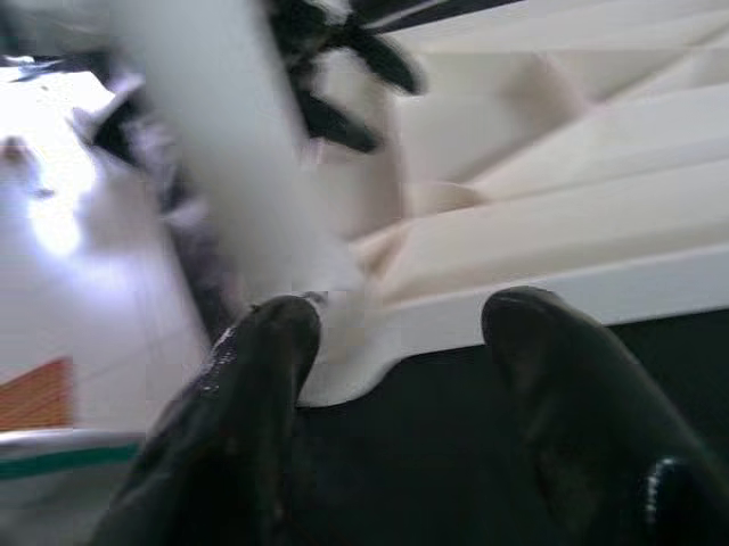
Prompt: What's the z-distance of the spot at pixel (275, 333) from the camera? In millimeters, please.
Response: 79 mm

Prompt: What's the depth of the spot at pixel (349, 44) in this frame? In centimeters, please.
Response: 27.5 cm

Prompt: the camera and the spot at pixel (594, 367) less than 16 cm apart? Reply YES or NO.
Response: YES

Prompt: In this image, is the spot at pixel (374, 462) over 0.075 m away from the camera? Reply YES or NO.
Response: YES

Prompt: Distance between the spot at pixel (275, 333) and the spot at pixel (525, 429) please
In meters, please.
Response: 0.045 m

